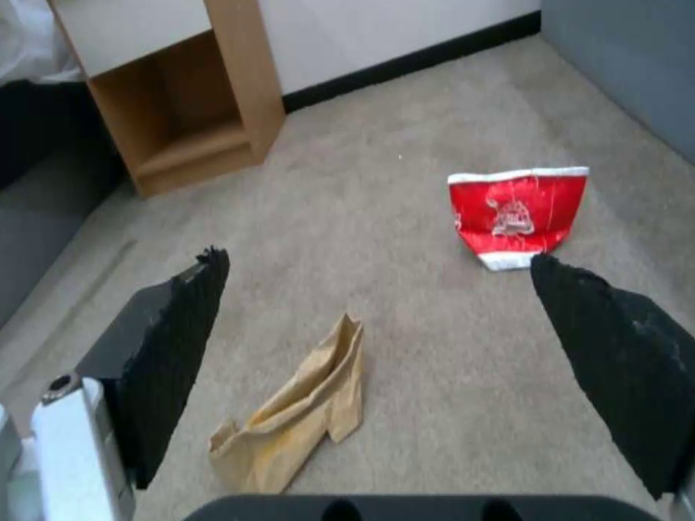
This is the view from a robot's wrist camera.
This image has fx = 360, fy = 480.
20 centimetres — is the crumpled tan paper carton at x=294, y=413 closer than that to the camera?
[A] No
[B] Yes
[A] No
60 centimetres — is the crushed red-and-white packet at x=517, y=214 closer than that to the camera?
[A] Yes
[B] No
[A] Yes
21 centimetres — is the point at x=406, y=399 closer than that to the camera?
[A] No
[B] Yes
[A] No
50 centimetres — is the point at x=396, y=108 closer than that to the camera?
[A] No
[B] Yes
[A] No
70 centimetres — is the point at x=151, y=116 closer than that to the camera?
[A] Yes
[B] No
[B] No
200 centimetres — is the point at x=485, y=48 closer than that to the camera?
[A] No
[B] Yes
[B] Yes
